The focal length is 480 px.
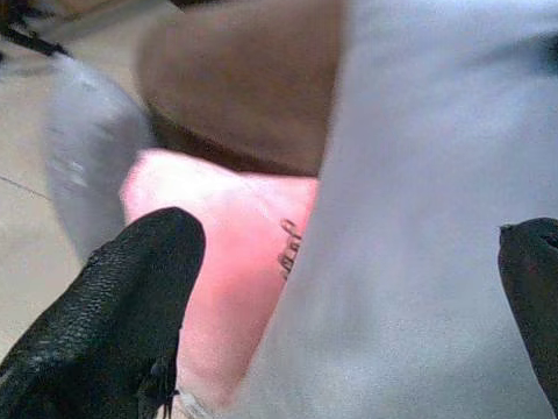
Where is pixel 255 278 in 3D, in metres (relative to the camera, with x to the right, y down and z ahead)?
(-0.022, 0.065, 0.450)

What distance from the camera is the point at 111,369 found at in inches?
2.59

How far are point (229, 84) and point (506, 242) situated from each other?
0.461 meters

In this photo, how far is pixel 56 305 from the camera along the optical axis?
2.72 inches

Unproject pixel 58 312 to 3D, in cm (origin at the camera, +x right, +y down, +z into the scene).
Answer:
(-3.0, 1.4, 6.7)

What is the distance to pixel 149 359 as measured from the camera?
0.075 metres

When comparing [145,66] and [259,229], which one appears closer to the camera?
[259,229]

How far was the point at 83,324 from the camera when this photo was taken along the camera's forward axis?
0.065 m

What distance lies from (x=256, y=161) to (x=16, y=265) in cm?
64.6

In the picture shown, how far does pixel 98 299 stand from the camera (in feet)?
0.222

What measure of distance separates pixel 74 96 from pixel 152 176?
0.547 feet

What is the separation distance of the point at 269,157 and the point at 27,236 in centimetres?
69.3

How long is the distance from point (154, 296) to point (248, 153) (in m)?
0.433

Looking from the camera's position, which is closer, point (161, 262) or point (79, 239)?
point (161, 262)

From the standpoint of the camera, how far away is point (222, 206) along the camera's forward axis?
45.2 centimetres

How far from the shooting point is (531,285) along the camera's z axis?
87mm

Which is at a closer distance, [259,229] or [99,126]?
[259,229]

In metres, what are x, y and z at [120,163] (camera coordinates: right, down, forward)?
(-0.181, -0.053, 0.551)

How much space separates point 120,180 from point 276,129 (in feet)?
0.660

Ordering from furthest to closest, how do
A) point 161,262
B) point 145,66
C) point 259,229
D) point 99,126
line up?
1. point 145,66
2. point 99,126
3. point 259,229
4. point 161,262

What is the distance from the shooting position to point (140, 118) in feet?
1.901

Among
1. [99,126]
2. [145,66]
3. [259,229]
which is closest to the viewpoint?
[259,229]

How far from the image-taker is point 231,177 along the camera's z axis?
1.544 ft
